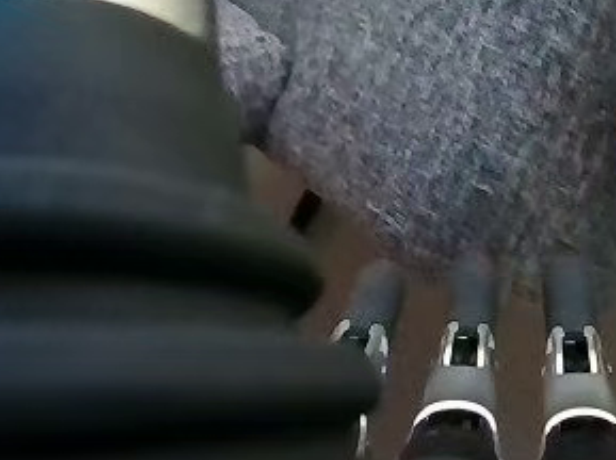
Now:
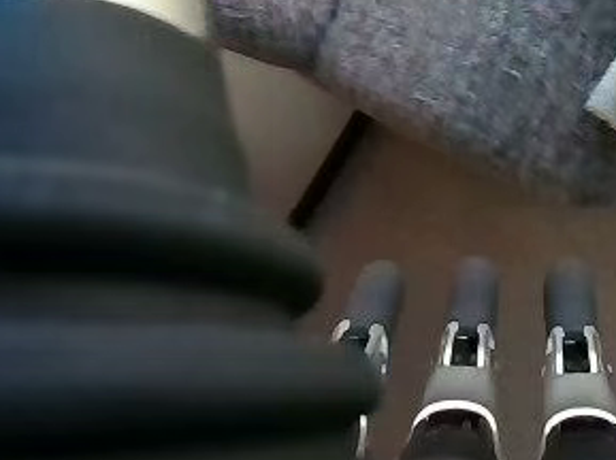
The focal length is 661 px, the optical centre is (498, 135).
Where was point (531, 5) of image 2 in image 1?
[505, 105]
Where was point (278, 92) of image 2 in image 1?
hidden
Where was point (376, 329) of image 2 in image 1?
on the gripper
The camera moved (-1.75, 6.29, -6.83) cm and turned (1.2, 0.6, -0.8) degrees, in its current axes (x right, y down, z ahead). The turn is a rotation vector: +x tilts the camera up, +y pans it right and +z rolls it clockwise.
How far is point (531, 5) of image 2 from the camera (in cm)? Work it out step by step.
Match in image 1: (505, 105)
Lens distortion: small
Corrected for the turn = (505, 105) rotated by (-1.2, -0.6, 0.8) degrees = (498, 119)
Parallax in y = 119 − 5 = 114 px
Pixels from centre = 119 − 135 = -16 px
Depth = (focal length × move down − pixels from centre × move ahead) / parallax = (661 × 6.29 − (-16) × (-6.83)) / 114 = (4157.69 − 109.28) / 114 = 4048.41 / 114 = 35.5 cm
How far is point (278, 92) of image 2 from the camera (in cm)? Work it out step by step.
Match in image 1: hidden, so can't triangulate
Depth by eye ≈ 108.9 cm
